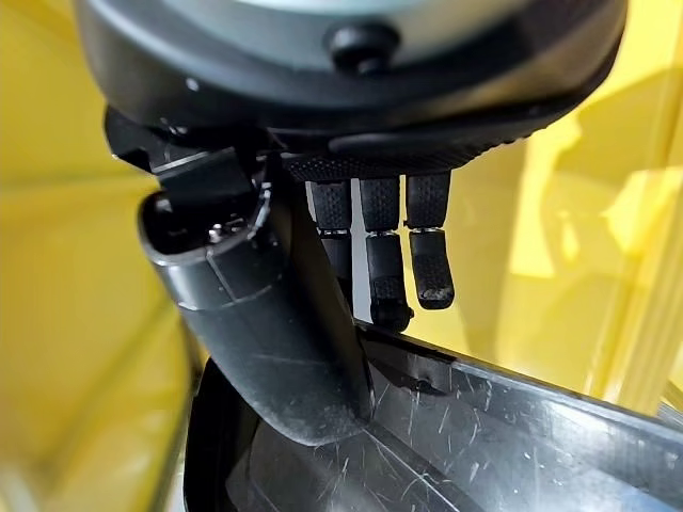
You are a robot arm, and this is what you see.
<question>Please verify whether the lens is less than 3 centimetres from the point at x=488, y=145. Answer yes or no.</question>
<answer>no</answer>
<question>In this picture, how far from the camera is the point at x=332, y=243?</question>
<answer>roughly 14.5 centimetres</answer>
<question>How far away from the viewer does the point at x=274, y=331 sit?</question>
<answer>roughly 6.1 centimetres</answer>
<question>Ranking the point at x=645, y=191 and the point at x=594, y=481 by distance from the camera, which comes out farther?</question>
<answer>the point at x=645, y=191</answer>
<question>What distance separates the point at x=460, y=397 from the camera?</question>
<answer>roughly 8.9 centimetres</answer>
